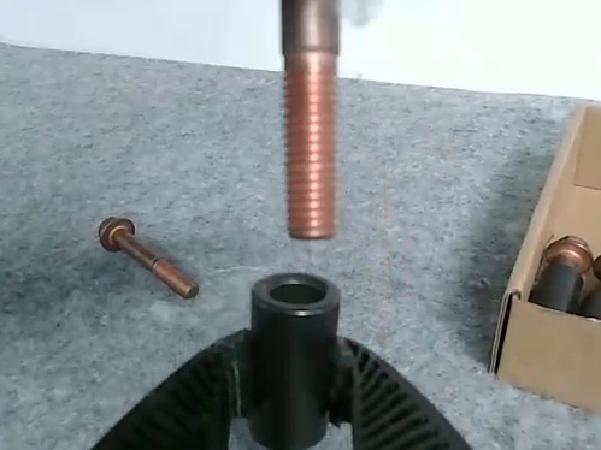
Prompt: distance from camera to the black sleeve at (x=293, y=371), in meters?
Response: 0.112 meters, roughly.

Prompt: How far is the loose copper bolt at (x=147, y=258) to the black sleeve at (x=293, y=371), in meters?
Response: Estimated: 0.187 meters.

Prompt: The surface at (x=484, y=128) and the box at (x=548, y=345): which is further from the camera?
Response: I'd go with the surface at (x=484, y=128).

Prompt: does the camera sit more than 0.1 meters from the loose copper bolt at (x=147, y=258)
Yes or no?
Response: yes

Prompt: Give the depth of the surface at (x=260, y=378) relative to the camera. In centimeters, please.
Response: Estimated at 11.5 centimeters.

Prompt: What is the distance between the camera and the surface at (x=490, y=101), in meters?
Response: It's roughly 0.400 meters from the lens.

